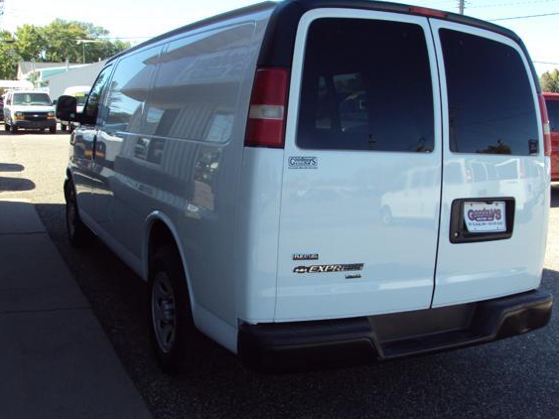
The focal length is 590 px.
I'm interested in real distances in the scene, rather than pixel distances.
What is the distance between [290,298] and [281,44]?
116 cm

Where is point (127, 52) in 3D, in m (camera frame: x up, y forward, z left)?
(1.37, 5.13, 1.32)

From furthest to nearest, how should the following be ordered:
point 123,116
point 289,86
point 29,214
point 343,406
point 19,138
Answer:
point 19,138 → point 29,214 → point 123,116 → point 343,406 → point 289,86

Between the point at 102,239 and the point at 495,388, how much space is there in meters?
3.50

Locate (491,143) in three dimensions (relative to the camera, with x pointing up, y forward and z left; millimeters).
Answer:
(355, 3192, -1143)

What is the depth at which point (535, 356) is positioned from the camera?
415 centimetres

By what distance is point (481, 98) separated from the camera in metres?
3.19

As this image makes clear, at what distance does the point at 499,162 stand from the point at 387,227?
828 millimetres

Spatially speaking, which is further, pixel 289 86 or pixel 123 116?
pixel 123 116

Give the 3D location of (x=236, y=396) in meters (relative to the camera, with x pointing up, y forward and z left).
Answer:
(-1.09, 3.43, 0.25)

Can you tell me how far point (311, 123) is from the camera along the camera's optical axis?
106 inches

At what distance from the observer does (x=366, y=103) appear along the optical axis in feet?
9.36

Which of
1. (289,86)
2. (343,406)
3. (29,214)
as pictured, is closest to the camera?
(289,86)

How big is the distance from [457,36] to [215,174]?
1.48m

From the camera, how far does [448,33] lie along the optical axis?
10.2 ft

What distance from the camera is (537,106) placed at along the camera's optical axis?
350cm

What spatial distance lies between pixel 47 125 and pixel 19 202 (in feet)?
64.1

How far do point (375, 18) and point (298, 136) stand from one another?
74 centimetres

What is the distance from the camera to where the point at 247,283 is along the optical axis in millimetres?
2664

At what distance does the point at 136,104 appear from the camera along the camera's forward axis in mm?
4349

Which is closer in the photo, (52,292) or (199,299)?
(199,299)

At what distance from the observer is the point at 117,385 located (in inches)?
138

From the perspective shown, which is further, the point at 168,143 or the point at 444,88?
the point at 168,143
